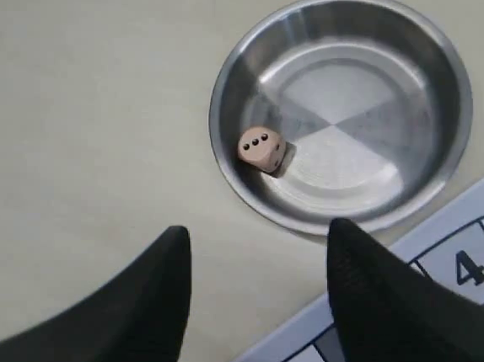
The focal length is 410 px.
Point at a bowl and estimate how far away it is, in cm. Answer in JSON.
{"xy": [362, 83], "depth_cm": 33.3}
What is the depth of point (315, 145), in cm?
33.0
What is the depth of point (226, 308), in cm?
31.9
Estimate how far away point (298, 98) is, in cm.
34.4
